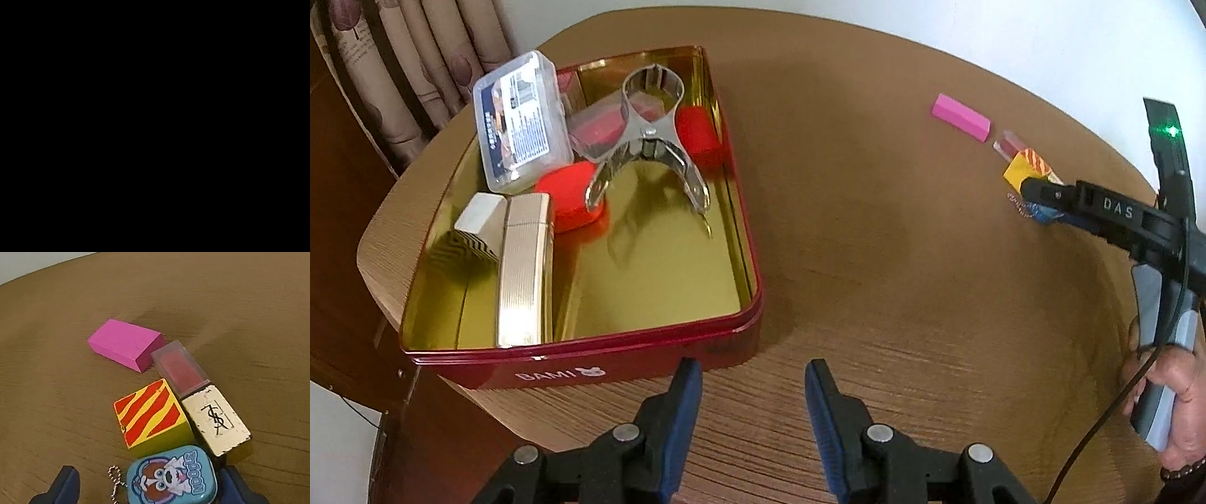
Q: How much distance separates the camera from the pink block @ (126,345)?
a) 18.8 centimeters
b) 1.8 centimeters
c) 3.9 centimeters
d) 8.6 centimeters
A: a
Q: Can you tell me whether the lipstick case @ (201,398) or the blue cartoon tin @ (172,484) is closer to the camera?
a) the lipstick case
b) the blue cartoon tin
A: b
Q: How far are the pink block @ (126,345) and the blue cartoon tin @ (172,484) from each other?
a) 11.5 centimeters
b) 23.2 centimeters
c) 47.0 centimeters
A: a
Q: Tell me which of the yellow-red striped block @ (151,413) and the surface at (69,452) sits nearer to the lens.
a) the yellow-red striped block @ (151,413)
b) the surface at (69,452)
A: a
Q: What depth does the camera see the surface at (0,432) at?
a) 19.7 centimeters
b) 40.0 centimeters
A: a
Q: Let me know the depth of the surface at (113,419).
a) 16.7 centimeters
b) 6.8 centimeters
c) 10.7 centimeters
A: a
